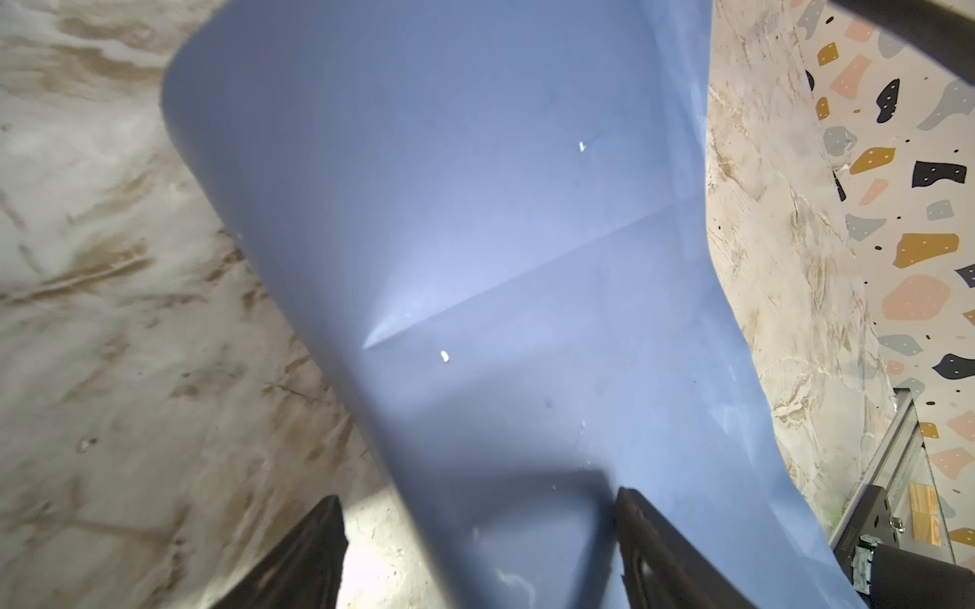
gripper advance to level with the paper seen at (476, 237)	7mm
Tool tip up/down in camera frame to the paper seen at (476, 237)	Up
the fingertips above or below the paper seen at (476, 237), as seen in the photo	Below
